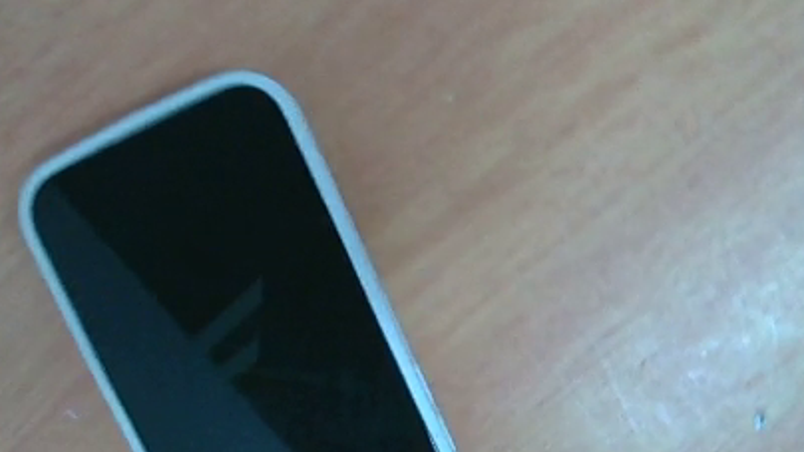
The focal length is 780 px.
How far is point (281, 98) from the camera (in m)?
0.181
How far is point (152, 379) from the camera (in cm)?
19.7
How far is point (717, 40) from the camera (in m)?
0.179
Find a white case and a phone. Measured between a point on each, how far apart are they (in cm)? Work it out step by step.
White case: pixel (239, 78), depth ≈ 18.1 cm
Phone: pixel (190, 233), depth ≈ 18.9 cm
Offset across the image ≈ 3.8 cm
Depth offset = 18.9 − 18.1 = 0.8 cm
Total distance = √(offset across the image² + depth offset²) = √(3.8² + 0.8²) = 3.9 cm
